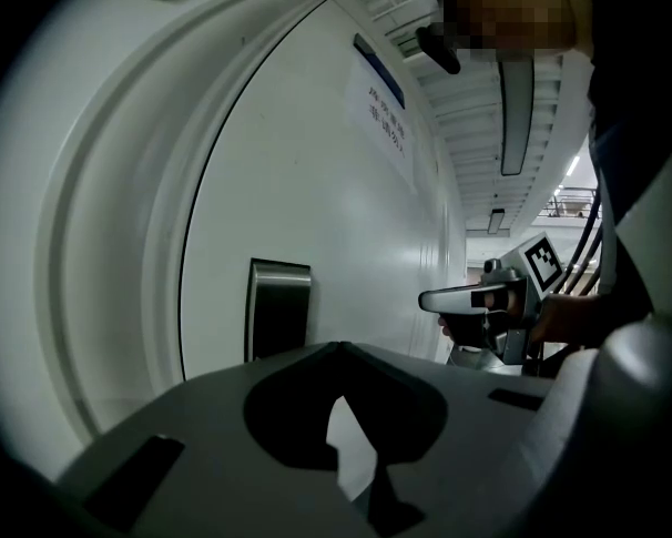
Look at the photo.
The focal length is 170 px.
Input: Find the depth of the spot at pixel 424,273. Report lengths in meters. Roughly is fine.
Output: 0.56 meters
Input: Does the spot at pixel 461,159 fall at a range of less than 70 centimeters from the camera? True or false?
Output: false
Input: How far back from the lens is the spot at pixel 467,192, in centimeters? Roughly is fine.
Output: 203 centimeters
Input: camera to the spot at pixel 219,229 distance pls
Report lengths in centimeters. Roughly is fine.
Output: 13 centimeters
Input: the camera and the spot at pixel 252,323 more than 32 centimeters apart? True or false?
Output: false
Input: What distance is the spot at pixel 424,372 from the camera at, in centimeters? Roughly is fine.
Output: 6 centimeters
